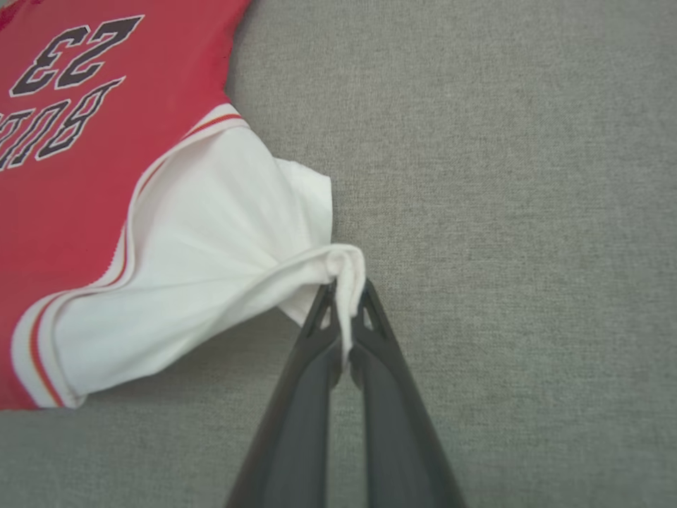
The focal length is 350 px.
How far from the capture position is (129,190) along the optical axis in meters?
0.17

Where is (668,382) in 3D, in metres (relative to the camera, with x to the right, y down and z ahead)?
(0.119, 0.046, 0.121)

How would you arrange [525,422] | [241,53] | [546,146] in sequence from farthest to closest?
[241,53] > [546,146] > [525,422]

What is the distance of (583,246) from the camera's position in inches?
5.59

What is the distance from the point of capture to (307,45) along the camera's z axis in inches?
8.07

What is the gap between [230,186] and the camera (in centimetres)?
14.3

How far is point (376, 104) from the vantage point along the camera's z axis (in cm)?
18.0

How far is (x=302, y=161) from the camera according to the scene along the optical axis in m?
0.17

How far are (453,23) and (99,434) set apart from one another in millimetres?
276

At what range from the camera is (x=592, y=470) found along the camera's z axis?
0.12 m

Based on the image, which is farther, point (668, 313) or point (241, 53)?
point (241, 53)

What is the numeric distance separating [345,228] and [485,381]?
8.5cm

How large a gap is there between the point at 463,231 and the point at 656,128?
0.342 feet

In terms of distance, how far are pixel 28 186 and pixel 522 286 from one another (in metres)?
0.26

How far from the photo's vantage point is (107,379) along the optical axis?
130 millimetres

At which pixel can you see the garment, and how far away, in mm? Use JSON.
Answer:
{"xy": [16, 183], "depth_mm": 189}

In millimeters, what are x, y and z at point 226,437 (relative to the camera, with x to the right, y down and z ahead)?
(-46, 75, 139)
